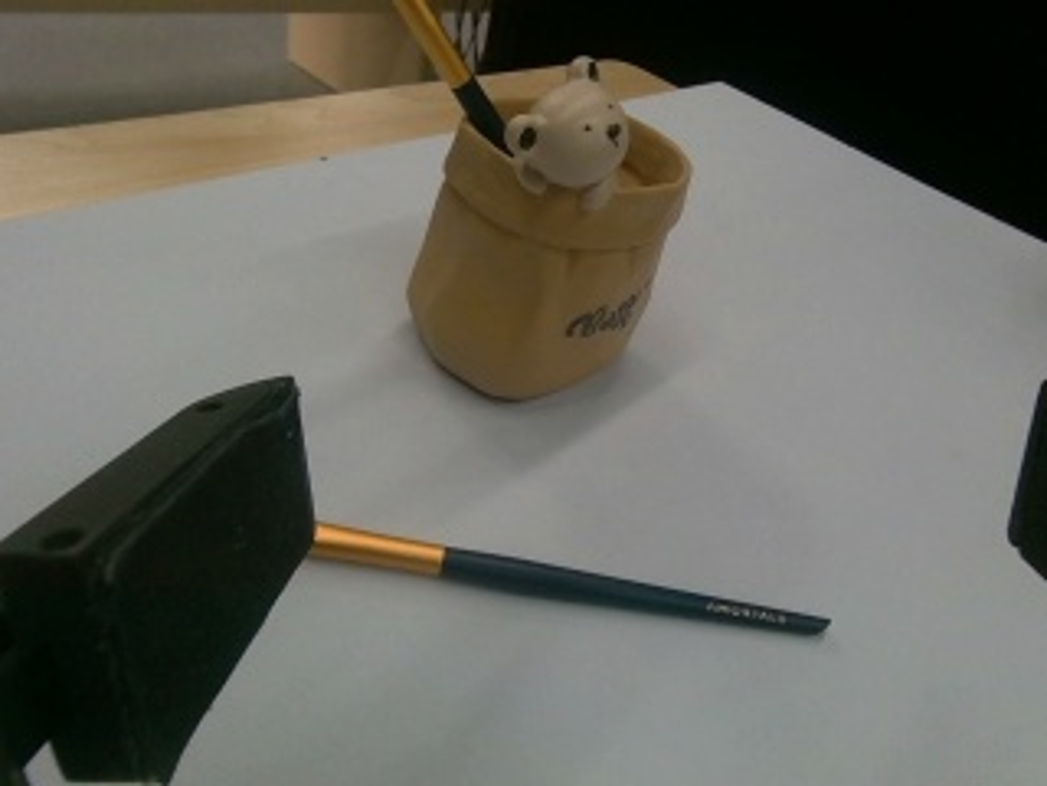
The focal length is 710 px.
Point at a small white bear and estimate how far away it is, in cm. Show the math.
Pixel: (567, 139)
Opposite edges: (529, 188), (617, 105)
Span in pixels = sqrt((617 - 529)^2 + (188 - 105)^2) = 121 px
Real span ≈ 3.1 cm
Distance = focal length * real span / span in pixels = 710 * 3.1 / 121 = 18.2 cm
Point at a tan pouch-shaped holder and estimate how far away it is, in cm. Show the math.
Pixel: (531, 286)
Opposite edges: (432, 218), (651, 284)
Span in pixels = sqrt((651 - 432)^2 + (284 - 218)^2) = 229 px
Real span ≈ 7.4 cm
Distance = focal length * real span / span in pixels = 710 * 7.4 / 229 = 22.9 cm
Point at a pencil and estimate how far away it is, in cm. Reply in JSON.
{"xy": [512, 574], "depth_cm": 18.3}
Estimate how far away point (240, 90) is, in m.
1.94
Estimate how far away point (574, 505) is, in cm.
21.3
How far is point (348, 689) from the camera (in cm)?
15.6
